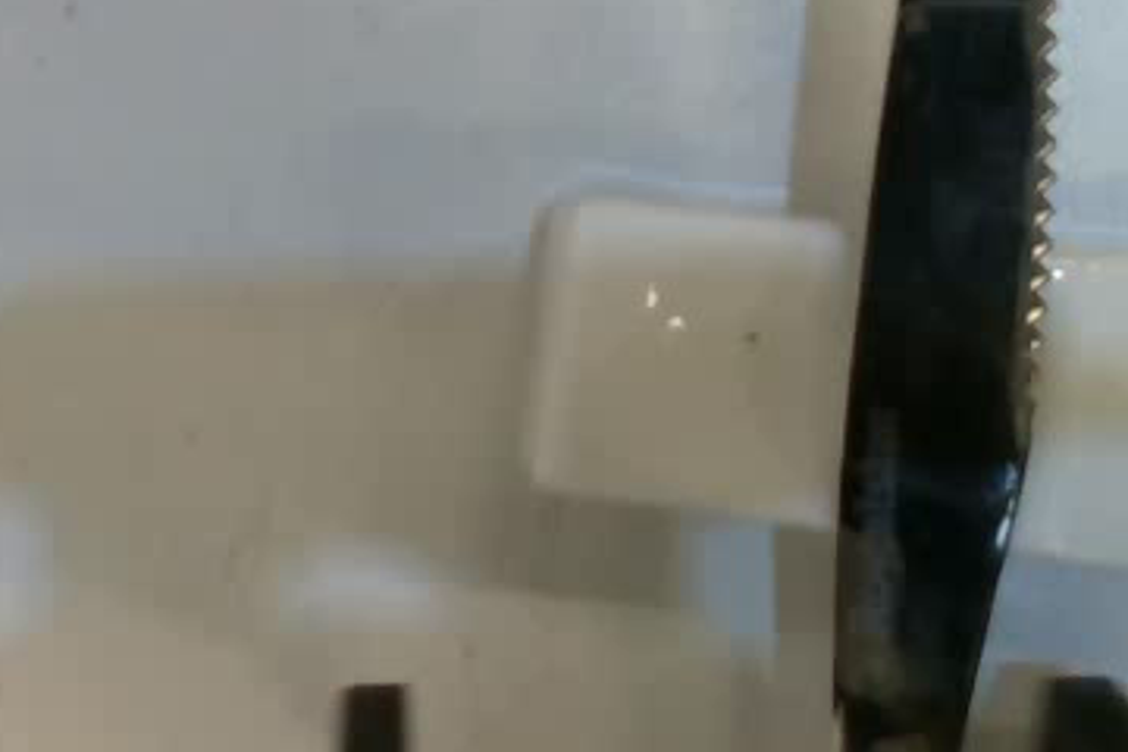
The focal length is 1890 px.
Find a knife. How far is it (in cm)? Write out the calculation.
Location: (954, 277)
Endpoints: (854, 366), (1031, 387)
Size in pixels = sqrt((1031 - 854)^2 + (387 - 366)^2) = 178 px
Real size ≈ 1.7 cm
Distance = focal length * real size / size in pixels = 1890 * 1.7 / 178 = 18.1 cm
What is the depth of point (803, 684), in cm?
21.1
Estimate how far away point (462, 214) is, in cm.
20.9
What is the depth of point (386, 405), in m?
0.214
